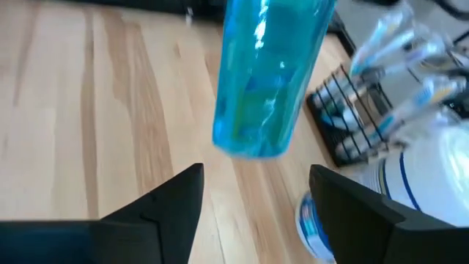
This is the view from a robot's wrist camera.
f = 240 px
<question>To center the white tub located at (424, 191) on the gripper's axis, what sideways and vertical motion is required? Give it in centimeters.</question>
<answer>right by 13.9 centimeters; down by 5.3 centimeters</answer>
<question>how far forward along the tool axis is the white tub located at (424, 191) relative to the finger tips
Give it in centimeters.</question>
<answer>approximately 6.2 centimeters</answer>
